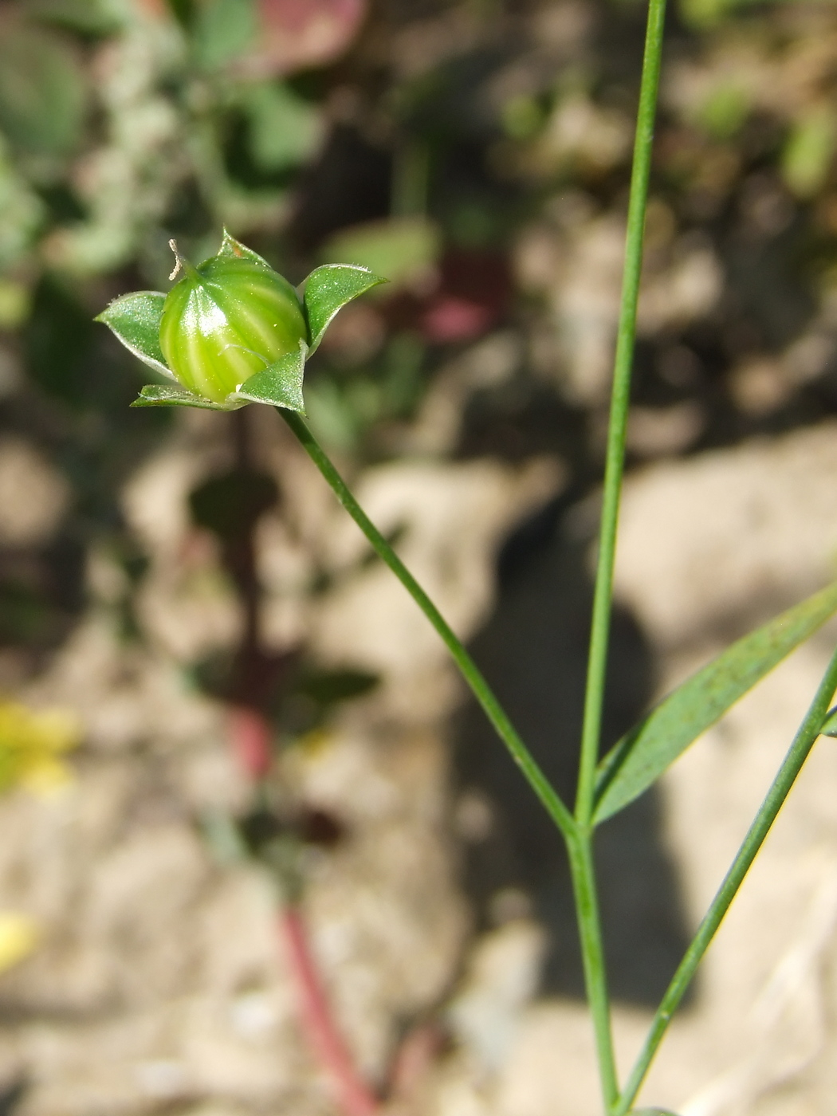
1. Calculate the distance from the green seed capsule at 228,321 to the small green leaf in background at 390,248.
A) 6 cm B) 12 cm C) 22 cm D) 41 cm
A
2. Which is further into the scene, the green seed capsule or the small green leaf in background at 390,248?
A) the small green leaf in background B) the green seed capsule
A
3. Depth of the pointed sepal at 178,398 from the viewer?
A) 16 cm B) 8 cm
B
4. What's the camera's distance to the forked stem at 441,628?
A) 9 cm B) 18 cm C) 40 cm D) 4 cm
A
